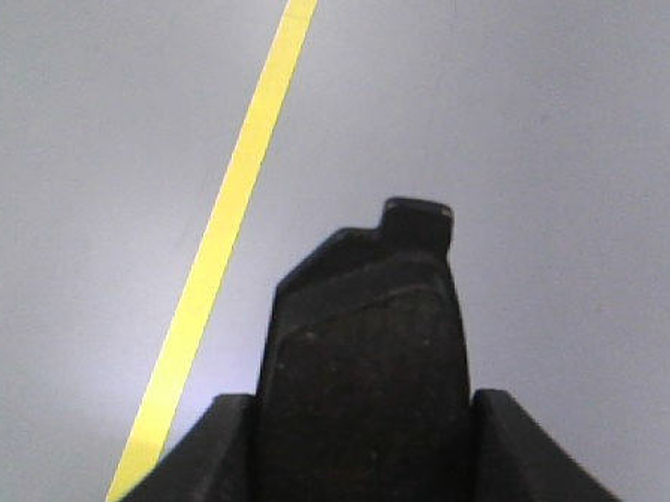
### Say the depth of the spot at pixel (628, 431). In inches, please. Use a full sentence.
From the viewpoint of this photo, the spot at pixel (628, 431) is 46.1 inches away.

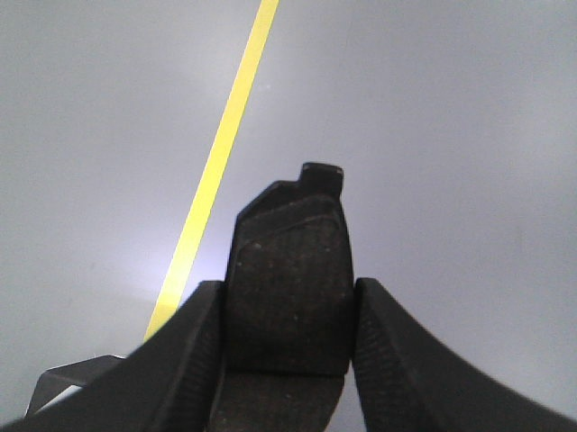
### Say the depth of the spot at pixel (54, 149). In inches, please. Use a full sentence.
From the viewpoint of this photo, the spot at pixel (54, 149) is 46.6 inches away.

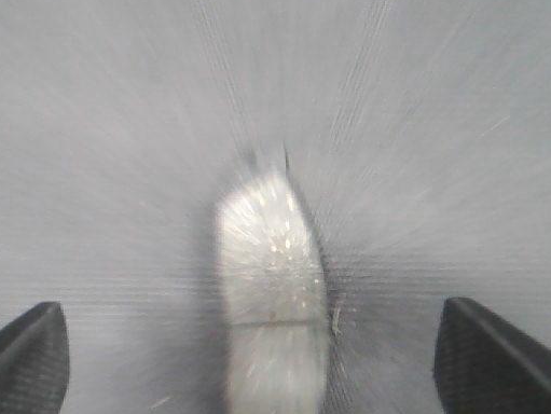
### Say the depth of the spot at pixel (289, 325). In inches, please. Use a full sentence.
From the viewpoint of this photo, the spot at pixel (289, 325) is 7.9 inches away.

